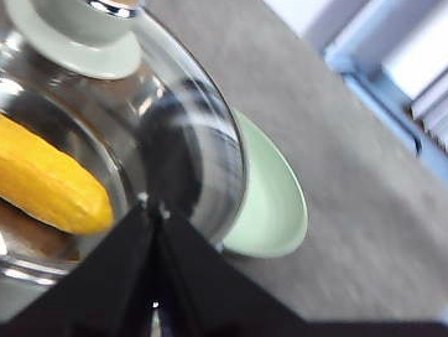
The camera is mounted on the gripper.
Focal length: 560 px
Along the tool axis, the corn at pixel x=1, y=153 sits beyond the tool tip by 16.5 cm.
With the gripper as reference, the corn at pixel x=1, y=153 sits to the left.
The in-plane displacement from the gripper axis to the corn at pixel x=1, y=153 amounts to 8.4 cm to the left and 6.3 cm down.
